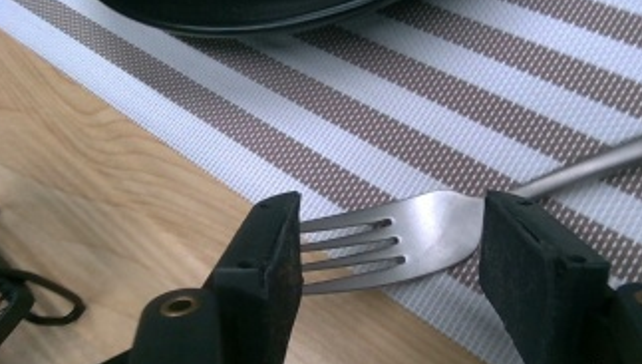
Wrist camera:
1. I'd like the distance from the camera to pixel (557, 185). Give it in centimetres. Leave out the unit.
11.7
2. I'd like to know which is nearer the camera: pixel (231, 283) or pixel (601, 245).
pixel (231, 283)
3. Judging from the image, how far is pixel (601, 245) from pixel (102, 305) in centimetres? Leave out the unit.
15.4
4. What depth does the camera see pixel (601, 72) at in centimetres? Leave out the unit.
12.6
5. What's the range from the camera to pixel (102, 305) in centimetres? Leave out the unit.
14.8
